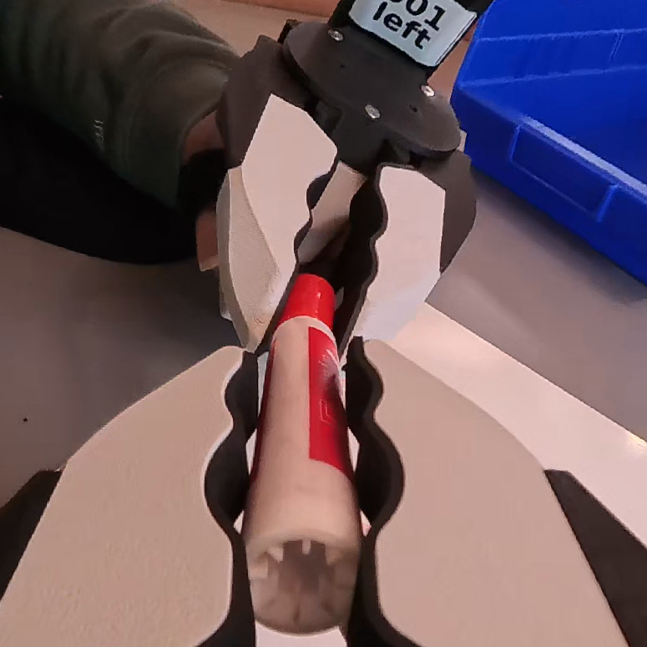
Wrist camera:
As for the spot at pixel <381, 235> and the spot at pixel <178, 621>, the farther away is the spot at pixel <381, 235>.
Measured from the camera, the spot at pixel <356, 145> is 0.245m away.
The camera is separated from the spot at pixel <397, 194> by 0.225m.
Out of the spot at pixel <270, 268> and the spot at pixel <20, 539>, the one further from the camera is the spot at pixel <270, 268>.
